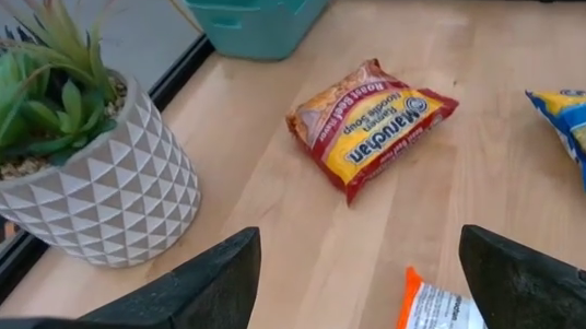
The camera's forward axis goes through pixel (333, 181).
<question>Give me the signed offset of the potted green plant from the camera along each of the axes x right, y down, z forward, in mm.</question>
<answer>-156, -3, 224</answer>
